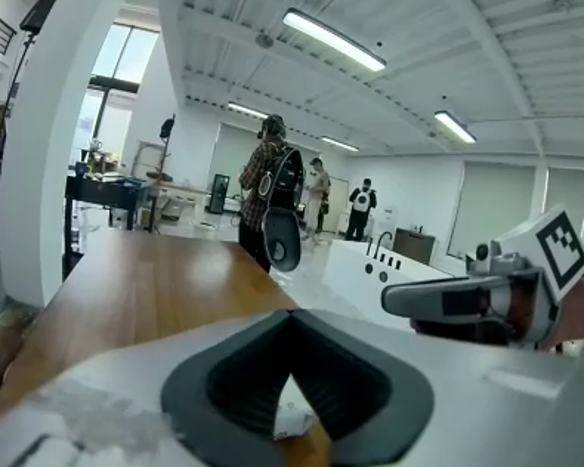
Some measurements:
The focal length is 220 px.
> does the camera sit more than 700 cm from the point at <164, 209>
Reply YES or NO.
NO
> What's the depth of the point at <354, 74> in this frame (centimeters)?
Approximately 257.2 cm
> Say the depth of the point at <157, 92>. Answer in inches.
Approximately 171.7 in
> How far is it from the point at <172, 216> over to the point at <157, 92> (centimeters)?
Approximately 345.4 cm
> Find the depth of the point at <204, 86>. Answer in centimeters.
Approximately 351.7 cm
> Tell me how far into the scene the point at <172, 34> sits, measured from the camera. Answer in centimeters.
Approximately 187.0 cm
